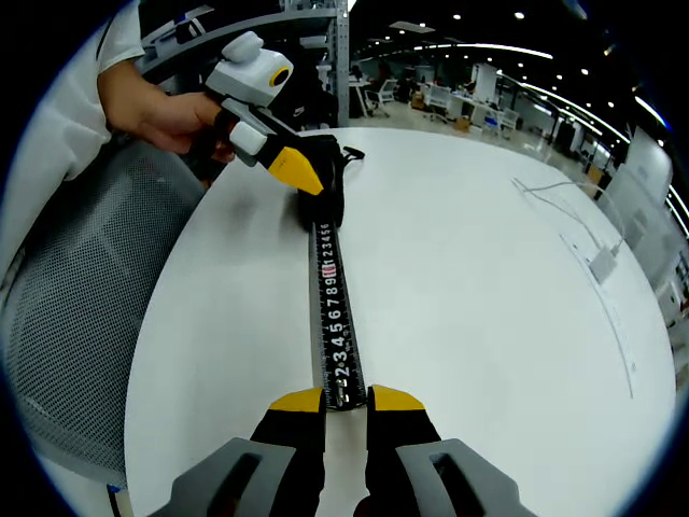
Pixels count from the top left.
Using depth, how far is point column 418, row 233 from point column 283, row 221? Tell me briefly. Somewhere around 15.1 centimeters.
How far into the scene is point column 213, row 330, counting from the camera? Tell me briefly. Estimated at 15.8 centimeters.
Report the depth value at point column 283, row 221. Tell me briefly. 25.4 centimeters.
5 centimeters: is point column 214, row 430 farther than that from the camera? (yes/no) yes
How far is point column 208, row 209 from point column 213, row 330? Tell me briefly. Estimated: 21.4 centimeters.
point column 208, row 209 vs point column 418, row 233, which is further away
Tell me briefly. Point column 208, row 209 is the more distant one.
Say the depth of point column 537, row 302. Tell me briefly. I'd estimate 17.2 centimeters.
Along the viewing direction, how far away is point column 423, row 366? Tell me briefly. Roughly 14.4 centimeters from the viewpoint.
